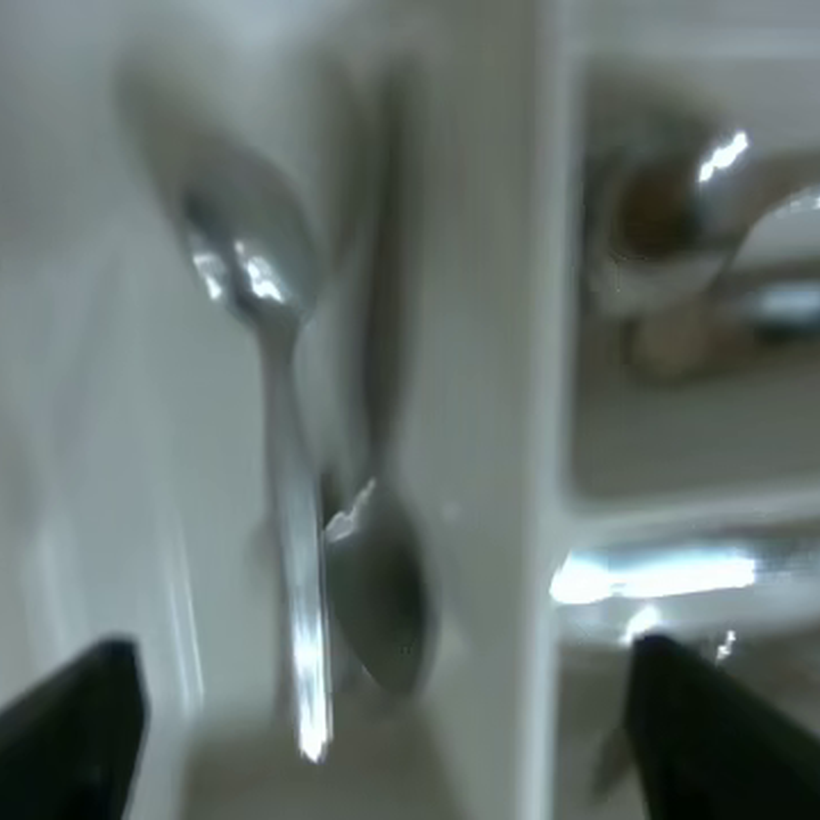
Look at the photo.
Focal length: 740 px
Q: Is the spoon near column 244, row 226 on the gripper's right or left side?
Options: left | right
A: left
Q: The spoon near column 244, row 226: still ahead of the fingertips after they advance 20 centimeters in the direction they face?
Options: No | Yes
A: No
